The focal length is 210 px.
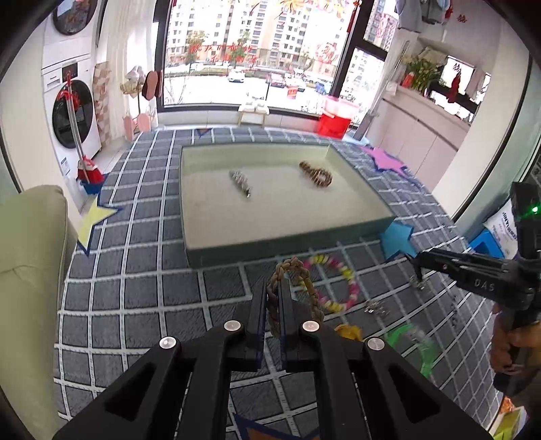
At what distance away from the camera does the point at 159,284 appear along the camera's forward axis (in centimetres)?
17.9

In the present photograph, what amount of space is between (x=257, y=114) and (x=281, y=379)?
6.358 ft

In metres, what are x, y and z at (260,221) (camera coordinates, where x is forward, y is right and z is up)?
(0.256, -0.015, 0.013)

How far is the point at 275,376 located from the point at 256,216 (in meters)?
0.18

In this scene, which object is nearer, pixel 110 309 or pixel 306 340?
pixel 306 340

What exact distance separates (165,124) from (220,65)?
0.77 metres

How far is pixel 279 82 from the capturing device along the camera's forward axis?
1.64 metres

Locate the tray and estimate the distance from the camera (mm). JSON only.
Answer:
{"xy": [270, 248], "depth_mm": 213}

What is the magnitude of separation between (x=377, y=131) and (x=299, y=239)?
2.22 meters

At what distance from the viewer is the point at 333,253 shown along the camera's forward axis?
247mm

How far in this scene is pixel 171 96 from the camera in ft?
4.95

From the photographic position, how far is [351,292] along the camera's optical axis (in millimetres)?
210

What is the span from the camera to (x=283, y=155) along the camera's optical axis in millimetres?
364

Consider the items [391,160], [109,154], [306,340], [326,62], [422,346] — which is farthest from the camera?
[326,62]

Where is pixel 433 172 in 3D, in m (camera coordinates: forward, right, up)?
(1.252, 1.286, 0.474)

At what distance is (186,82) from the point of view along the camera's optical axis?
1.45 m

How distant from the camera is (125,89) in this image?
1048 mm

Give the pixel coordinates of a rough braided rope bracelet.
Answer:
(295, 268)
